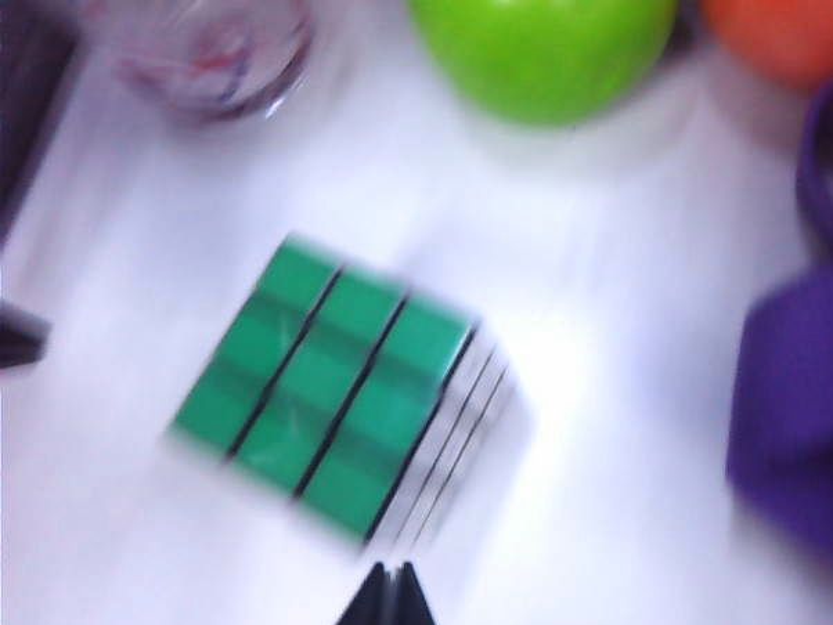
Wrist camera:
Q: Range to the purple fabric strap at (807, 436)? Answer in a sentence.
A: Along the camera's viewing axis, the purple fabric strap at (807, 436) is 12.4 centimetres out.
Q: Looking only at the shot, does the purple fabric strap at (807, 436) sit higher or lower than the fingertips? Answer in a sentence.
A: In the shot, the purple fabric strap at (807, 436) appears higher than the fingertips.
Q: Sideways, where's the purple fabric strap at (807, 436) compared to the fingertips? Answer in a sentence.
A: The side-to-side move that centers the gripper on the purple fabric strap at (807, 436) is 7.8 centimetres right.
